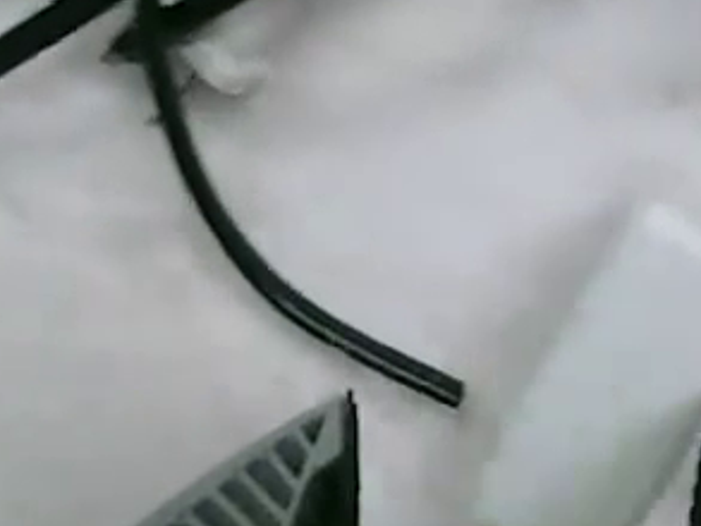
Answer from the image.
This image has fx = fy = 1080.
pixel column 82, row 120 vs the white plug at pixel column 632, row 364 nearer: The white plug at pixel column 632, row 364.
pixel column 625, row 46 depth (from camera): 14.8 centimetres.
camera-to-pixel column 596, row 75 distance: 15.0 centimetres.
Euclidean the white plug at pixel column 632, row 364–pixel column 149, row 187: 8.2 centimetres.
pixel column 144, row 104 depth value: 17.5 centimetres.
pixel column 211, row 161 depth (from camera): 17.3 centimetres.
